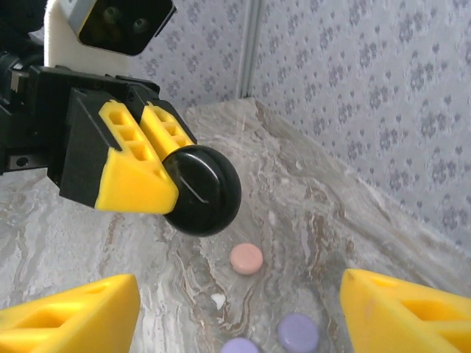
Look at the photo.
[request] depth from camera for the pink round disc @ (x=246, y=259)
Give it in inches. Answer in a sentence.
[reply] The camera sees the pink round disc @ (x=246, y=259) at a depth of 16.4 in.
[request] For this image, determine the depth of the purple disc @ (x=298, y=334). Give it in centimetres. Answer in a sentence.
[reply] The estimated depth of the purple disc @ (x=298, y=334) from the camera is 34.3 cm.
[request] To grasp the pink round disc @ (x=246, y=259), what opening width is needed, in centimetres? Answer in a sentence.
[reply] The pink round disc @ (x=246, y=259) is roughly 4.7 cm across.
